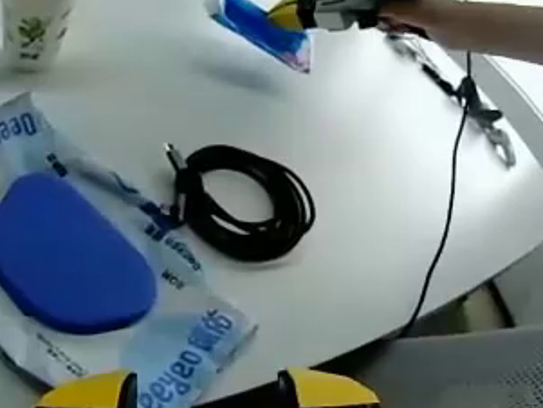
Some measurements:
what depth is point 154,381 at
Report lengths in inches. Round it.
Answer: I'd say 6 in.
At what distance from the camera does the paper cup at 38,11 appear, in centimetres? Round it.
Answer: I'd say 22 cm.
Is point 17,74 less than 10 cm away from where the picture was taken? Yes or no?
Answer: No.
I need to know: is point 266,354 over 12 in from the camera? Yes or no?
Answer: No.
